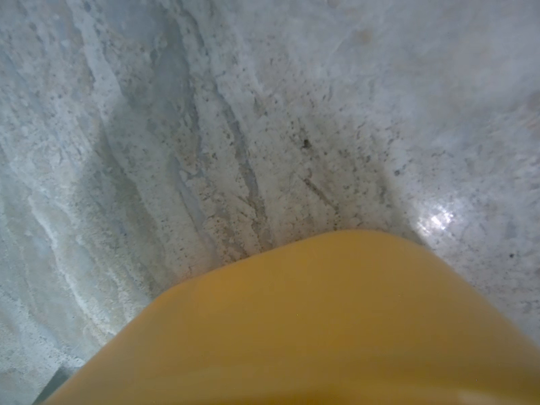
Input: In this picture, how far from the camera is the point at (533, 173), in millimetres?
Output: ~71 millimetres
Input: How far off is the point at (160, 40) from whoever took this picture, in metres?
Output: ~0.081 metres
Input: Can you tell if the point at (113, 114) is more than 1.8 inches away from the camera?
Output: yep
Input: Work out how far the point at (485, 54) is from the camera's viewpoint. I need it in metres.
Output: ~0.064 metres
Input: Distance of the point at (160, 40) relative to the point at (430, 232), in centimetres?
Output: ~11.7 centimetres
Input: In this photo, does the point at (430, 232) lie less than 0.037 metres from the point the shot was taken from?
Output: nope
